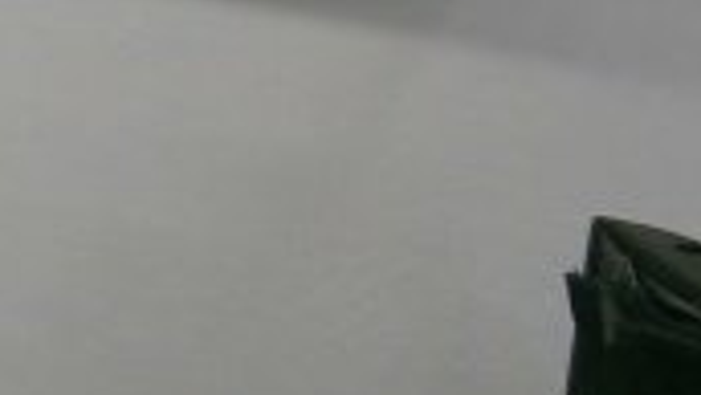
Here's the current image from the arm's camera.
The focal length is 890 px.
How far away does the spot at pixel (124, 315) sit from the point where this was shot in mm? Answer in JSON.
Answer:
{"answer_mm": 199}
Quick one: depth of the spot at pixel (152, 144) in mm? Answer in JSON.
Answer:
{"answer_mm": 230}
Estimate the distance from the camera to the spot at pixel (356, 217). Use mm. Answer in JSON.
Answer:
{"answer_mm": 215}
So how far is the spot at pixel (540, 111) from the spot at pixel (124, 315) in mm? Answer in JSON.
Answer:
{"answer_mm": 115}
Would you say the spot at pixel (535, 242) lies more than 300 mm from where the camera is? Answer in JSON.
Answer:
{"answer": false}
